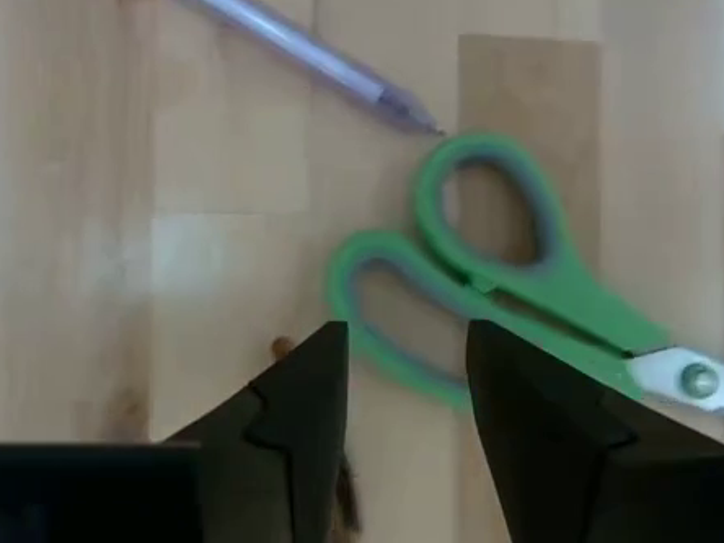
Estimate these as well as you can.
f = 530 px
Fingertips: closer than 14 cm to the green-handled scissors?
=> Yes
